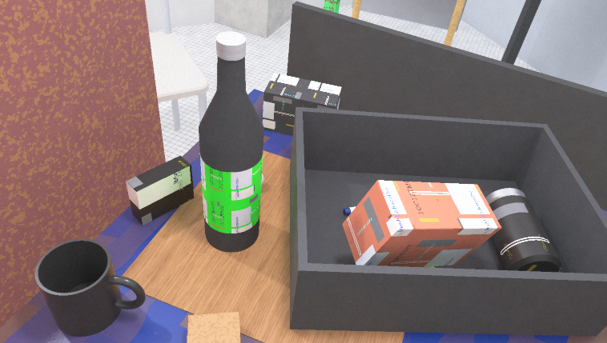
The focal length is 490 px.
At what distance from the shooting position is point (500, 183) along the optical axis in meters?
0.831

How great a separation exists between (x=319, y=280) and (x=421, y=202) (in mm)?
147

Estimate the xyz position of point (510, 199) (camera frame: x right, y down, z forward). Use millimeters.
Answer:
(298, 40, 698)

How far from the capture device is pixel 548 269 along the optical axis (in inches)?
25.05

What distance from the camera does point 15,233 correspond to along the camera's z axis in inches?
34.94

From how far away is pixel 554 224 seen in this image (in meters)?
0.716

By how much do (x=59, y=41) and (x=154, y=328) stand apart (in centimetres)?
52.6

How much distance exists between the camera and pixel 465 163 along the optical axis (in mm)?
808

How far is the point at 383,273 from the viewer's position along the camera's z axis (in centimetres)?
52.3

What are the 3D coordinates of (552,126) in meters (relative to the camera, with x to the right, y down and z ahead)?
(0.491, -0.088, 0.952)

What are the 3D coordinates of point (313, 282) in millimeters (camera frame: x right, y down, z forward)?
(11, 121, 531)

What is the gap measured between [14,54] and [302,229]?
0.542 m

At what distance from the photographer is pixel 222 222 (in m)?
0.634

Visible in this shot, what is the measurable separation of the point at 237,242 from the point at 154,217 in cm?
13.3

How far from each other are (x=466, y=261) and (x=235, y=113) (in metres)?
0.397

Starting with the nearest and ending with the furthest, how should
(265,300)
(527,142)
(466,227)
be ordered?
(466,227), (265,300), (527,142)

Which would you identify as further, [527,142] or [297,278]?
[527,142]

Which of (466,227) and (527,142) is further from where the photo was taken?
(527,142)

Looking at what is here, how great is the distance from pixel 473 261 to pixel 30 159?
75.2 centimetres

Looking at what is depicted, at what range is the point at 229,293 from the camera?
62.5 centimetres

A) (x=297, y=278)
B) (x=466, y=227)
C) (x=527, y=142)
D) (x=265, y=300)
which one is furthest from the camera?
(x=527, y=142)

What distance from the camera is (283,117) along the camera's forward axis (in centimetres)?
85.8
